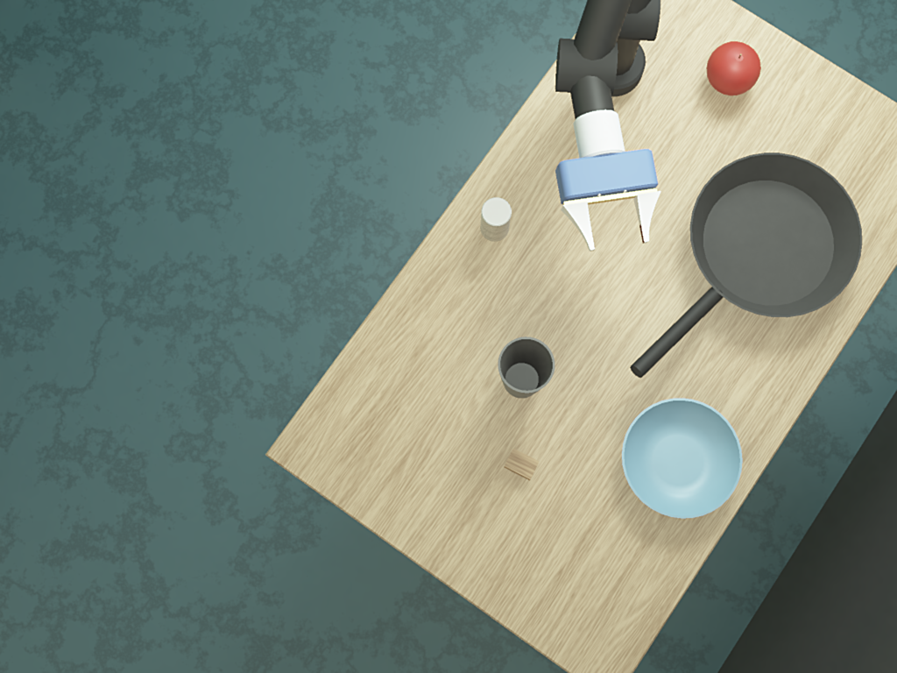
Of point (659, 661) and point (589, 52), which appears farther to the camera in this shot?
point (659, 661)

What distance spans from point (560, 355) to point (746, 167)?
1.243 ft

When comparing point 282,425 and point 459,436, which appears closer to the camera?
point 459,436

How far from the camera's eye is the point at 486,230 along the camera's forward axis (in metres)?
1.677

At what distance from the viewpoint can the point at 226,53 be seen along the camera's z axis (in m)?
2.504

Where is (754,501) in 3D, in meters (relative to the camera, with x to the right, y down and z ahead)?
(0.588, 0.317, 2.301)

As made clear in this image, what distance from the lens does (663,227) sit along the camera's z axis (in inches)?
67.60

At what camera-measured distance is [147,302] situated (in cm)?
239.1

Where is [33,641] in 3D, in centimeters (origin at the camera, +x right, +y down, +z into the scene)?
(-78.0, 57.2, 225.2)

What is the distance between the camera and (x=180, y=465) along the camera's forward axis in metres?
2.321

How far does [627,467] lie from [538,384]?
167 millimetres

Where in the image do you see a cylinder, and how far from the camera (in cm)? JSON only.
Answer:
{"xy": [495, 219], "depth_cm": 164.2}

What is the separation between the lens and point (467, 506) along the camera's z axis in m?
1.634

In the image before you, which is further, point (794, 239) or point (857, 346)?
point (857, 346)

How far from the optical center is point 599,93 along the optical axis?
1545mm

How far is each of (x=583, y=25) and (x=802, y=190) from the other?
16.98 inches

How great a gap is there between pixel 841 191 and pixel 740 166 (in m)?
0.144

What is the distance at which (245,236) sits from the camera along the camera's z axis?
2.419 m

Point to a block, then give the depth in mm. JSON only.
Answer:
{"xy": [521, 464], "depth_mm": 1629}
